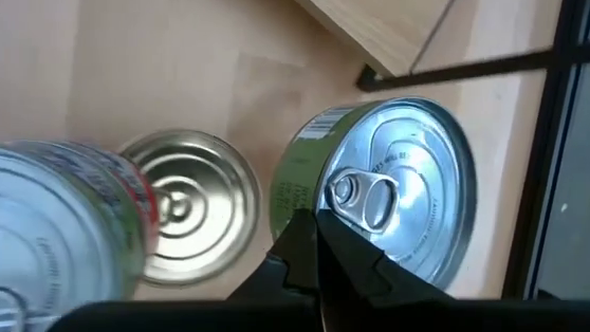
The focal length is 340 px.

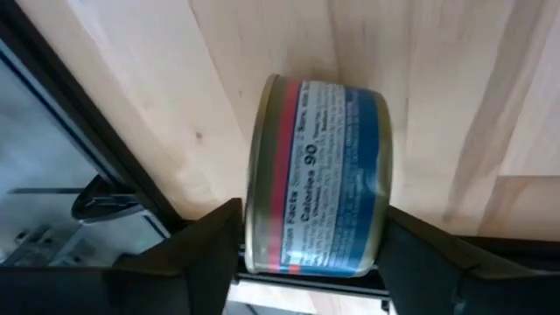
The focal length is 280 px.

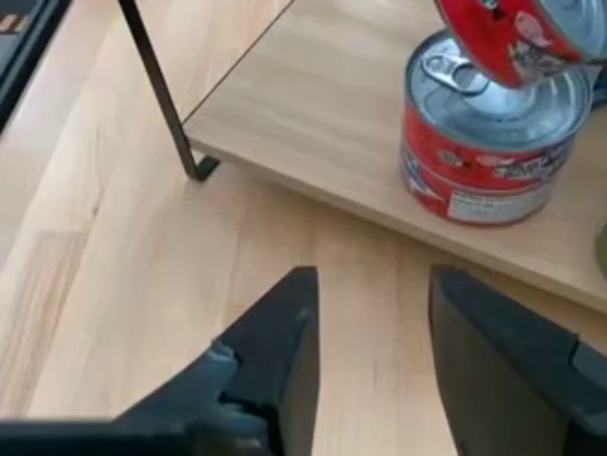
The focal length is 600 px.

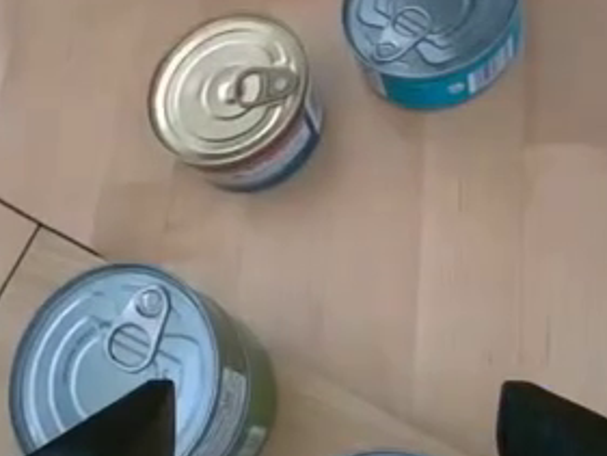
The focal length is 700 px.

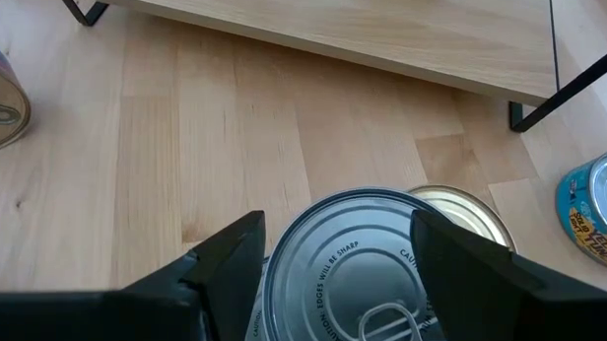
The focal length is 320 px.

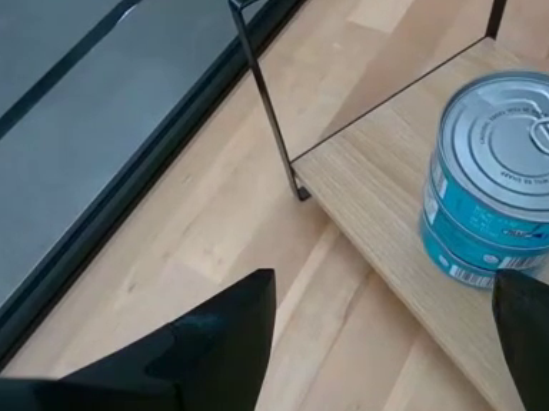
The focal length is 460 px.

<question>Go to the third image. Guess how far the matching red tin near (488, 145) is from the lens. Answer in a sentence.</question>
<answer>Seen from the camera, the matching red tin near (488, 145) lies at a depth of 255 mm.</answer>
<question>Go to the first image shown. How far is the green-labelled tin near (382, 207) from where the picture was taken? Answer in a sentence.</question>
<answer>From where the picture was taken, the green-labelled tin near (382, 207) is about 128 mm away.</answer>
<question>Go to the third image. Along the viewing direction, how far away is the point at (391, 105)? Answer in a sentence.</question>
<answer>The point at (391, 105) lies at roughly 356 mm from the camera.</answer>
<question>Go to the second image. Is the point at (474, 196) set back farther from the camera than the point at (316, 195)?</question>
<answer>yes</answer>
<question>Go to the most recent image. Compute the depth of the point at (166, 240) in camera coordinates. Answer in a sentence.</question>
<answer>In camera coordinates, the point at (166, 240) has a depth of 377 mm.</answer>
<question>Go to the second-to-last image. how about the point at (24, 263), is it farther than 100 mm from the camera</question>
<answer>yes</answer>
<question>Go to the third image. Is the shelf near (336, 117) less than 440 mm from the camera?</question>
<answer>yes</answer>
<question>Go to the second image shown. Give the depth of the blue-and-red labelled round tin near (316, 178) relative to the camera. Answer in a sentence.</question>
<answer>In camera coordinates, the blue-and-red labelled round tin near (316, 178) has a depth of 83 mm.</answer>
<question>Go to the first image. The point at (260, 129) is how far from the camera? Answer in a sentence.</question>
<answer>The depth at the point at (260, 129) is 235 mm.</answer>
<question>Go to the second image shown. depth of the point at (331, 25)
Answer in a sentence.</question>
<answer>The z-distance from the camera to the point at (331, 25) is 123 mm.</answer>
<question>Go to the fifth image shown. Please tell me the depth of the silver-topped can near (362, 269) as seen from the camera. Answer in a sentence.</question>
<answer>The silver-topped can near (362, 269) sits 130 mm from the camera.</answer>
